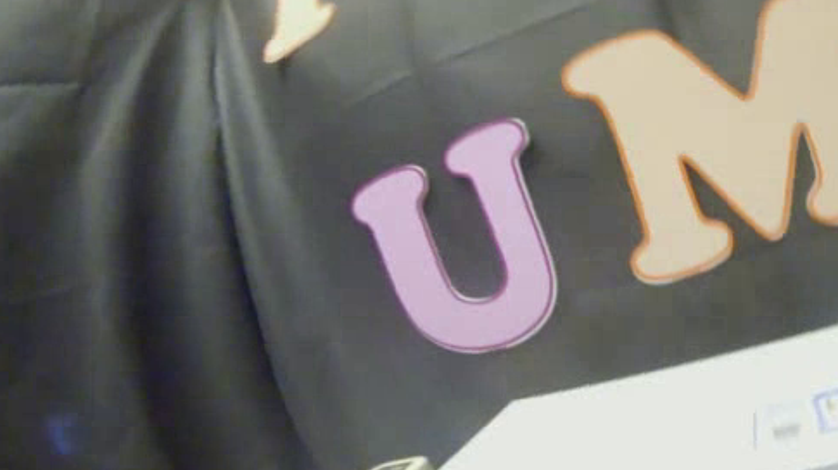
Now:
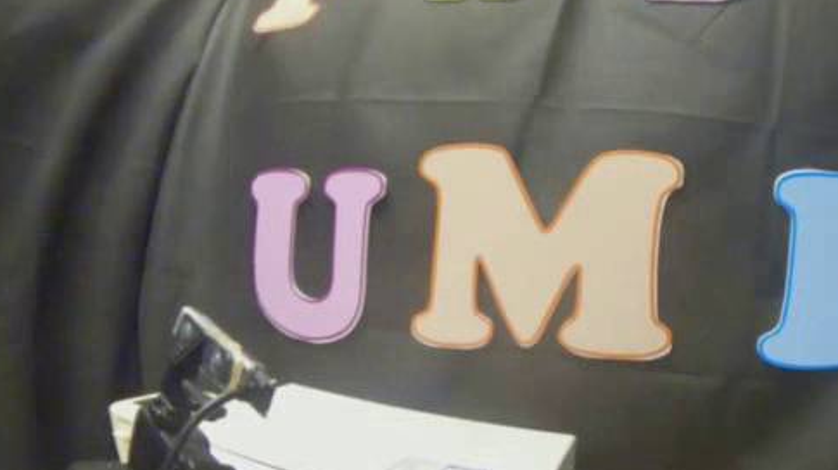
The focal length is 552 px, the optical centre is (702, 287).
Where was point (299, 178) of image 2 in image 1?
[410, 173]
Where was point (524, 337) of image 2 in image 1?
[771, 228]
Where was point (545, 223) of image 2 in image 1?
[742, 91]
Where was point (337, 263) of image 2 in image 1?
[503, 241]
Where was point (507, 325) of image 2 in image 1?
[746, 221]
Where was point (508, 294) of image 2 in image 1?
[734, 185]
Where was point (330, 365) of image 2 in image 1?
[547, 361]
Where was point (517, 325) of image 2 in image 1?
[758, 217]
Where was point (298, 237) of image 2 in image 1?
[438, 238]
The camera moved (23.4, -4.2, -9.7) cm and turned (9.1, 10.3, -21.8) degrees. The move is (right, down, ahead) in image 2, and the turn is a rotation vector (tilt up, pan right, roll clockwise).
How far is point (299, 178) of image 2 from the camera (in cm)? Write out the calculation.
Same point in image 1: (410, 173)
Lens distortion: too large to triangulate
Estimated depth ≈ 70.1 cm
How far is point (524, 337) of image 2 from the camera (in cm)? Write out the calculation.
Same point in image 1: (771, 228)
Lens distortion: too large to triangulate
Estimated depth ≈ 74.2 cm
